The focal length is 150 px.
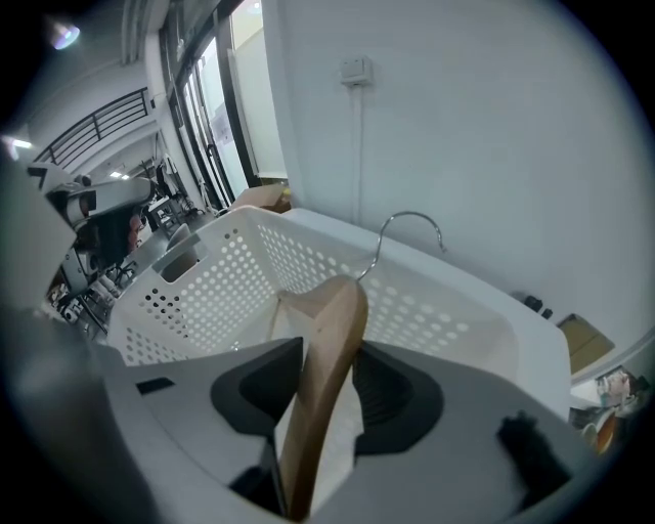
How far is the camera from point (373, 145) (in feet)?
1.354

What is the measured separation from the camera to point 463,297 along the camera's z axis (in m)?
0.090

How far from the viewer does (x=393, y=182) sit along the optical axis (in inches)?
17.90

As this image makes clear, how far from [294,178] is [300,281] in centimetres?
62.4

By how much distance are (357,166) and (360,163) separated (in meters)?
0.017

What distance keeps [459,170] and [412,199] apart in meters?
0.167

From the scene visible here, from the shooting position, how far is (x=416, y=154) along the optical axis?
358mm

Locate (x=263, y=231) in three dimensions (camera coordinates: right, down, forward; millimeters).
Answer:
(-105, -50, 229)

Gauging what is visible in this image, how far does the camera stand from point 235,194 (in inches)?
73.17

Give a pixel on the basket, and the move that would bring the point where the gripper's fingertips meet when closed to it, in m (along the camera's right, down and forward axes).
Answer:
(206,277), offset (-0.191, -0.030, 0.101)

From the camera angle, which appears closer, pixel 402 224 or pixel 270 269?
pixel 270 269

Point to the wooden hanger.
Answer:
(333, 308)

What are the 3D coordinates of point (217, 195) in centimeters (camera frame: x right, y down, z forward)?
(-190.8, -114.7, 215.3)

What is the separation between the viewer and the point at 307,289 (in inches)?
9.62

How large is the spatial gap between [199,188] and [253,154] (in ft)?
7.641

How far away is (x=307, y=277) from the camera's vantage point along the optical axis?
0.728ft

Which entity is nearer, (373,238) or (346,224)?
(373,238)

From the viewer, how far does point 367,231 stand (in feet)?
1.917

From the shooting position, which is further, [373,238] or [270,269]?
[373,238]
